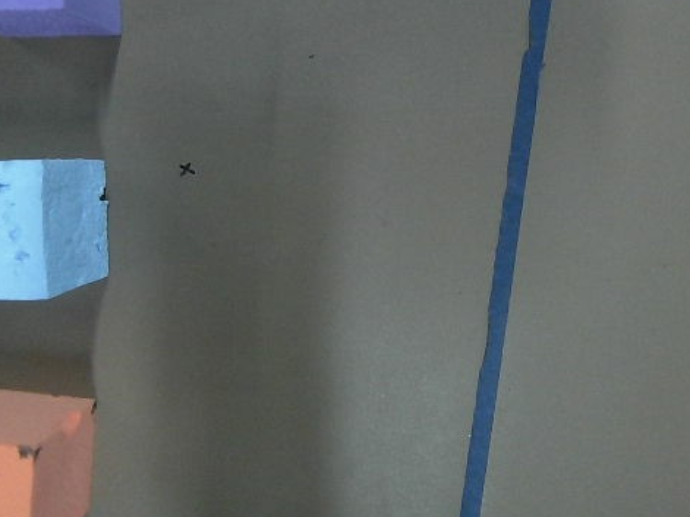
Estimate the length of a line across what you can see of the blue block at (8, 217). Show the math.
Real size ≈ 5.9 cm
Edges: (8, 161), (8, 299)
Size in the image = 299 − 161 = 138 px
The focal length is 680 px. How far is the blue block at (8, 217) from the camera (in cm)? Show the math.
Depth = focal length × real size / size in the image = 680 × 5.9 / 138 = 29.1 cm
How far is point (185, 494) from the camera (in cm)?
35.2
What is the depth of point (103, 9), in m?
0.320
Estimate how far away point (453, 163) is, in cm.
33.9
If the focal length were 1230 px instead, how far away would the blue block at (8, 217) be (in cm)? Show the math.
Depth = focal length × real size / size in the image = 1230 × 5.9 / 138 = 52.6 cm
